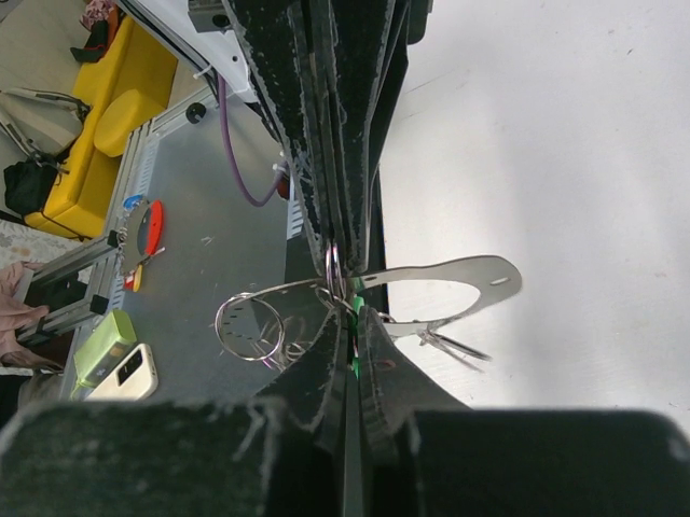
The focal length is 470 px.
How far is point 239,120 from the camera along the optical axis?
2.549ft

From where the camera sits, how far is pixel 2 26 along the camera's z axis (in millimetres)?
2534

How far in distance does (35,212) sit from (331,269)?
8.609 feet

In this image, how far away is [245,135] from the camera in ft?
2.449

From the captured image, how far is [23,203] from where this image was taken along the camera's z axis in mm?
2282

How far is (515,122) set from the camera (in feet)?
1.533

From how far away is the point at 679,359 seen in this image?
31.0 cm

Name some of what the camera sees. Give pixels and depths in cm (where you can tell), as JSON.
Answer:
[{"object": "keyring", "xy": [461, 271]}, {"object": "key", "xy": [357, 310], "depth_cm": 13.8}]

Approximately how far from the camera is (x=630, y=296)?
34.4cm

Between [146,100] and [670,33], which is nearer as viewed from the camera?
[670,33]

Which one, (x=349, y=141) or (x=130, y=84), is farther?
(x=130, y=84)

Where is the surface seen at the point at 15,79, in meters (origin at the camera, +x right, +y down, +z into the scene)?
(-1.750, -0.955, 2.511)

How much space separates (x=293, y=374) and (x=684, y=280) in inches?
13.73

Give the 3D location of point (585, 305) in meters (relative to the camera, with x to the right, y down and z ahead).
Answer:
(0.190, 0.037, 0.359)

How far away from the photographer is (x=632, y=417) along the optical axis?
0.032 meters

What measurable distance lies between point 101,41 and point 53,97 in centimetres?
61.8

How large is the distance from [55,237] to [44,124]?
1.904 ft

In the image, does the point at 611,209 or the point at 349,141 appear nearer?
the point at 349,141
